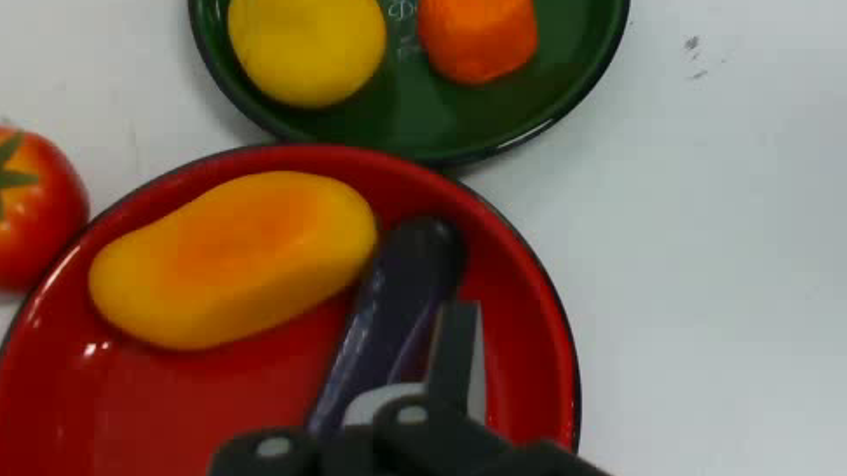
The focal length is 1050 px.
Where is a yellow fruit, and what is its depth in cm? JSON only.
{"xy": [248, 255], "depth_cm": 44.2}
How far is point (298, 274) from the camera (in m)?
0.448
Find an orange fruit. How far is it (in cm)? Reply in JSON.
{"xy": [476, 18], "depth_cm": 50.9}
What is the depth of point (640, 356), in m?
0.487
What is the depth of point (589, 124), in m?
0.540
